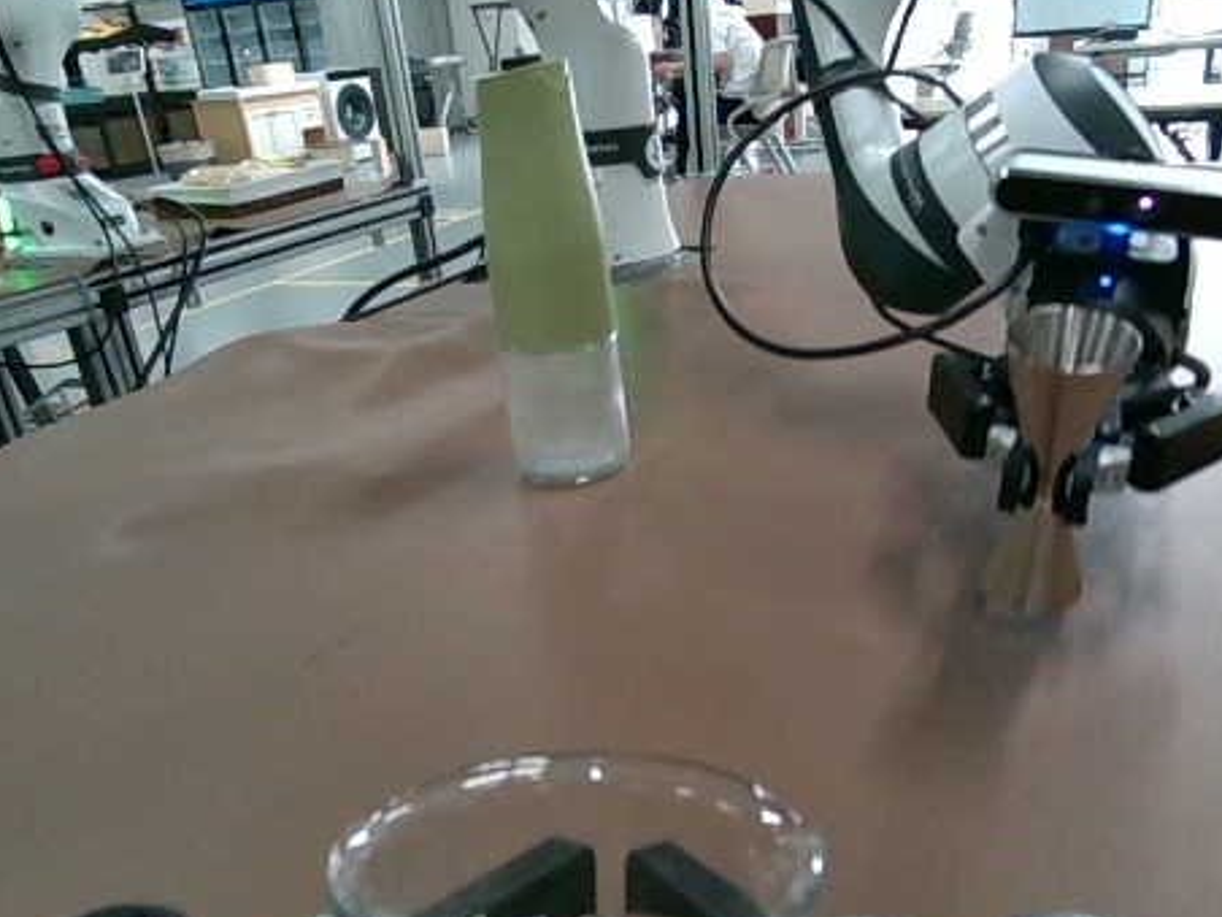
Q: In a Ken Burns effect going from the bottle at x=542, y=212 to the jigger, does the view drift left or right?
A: right
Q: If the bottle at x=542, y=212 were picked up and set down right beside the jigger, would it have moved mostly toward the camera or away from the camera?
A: toward the camera
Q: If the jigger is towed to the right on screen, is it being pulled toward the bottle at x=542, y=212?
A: no
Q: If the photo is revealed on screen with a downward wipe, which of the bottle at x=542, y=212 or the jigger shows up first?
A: the bottle
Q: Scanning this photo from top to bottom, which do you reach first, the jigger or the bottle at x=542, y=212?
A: the bottle
